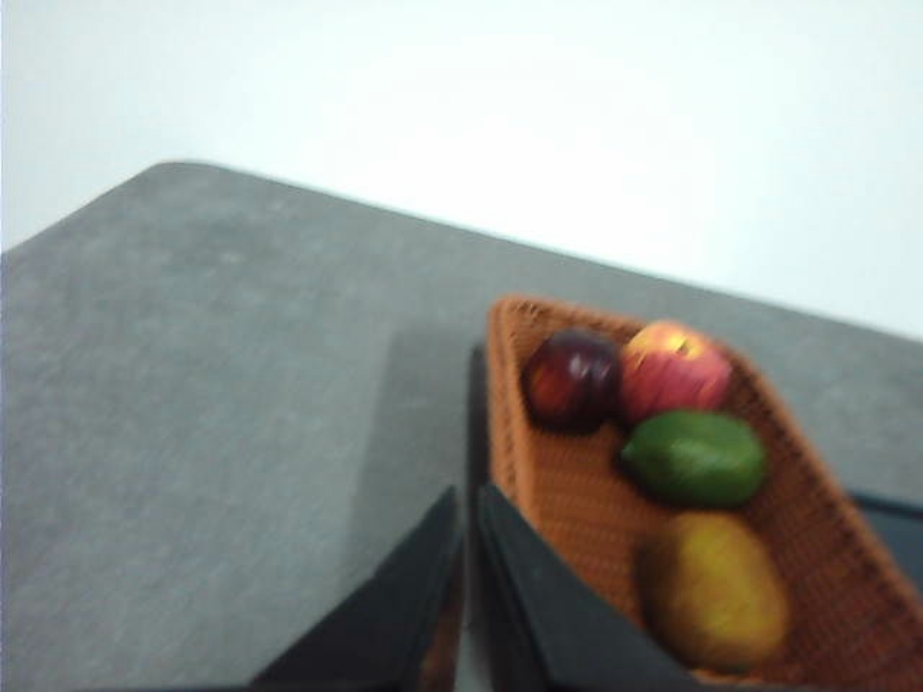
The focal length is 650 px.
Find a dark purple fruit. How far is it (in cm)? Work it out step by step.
Position in the image: (573, 379)
Opposite edges: (571, 329), (571, 433)
Span in pixels = 433 − 329 = 104 px
Real span ≈ 6.6 cm
Depth = focal length × real span ÷ span in pixels = 650 × 6.6 ÷ 104 = 41.2 cm
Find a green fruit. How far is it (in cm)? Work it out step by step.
Position in the image: (692, 457)
Opposite edges: (620, 452), (765, 466)
Span in pixels = √((765 − 620)² + (466 − 452)²) = 146 px
Real span ≈ 8.0 cm
Depth = focal length × real span ÷ span in pixels = 650 × 8.0 ÷ 146 = 35.6 cm
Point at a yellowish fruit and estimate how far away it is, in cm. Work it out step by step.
Position in the image: (716, 588)
Opposite edges: (653, 623), (772, 563)
Span in pixels = √((772 − 653)² + (623 − 563)²) = 133 px
Real span ≈ 6.2 cm
Depth = focal length × real span ÷ span in pixels = 650 × 6.2 ÷ 133 = 30.3 cm
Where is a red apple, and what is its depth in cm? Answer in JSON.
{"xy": [674, 369], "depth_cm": 40.5}
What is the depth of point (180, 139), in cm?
68.4
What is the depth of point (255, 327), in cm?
45.6
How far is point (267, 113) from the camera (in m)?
0.674
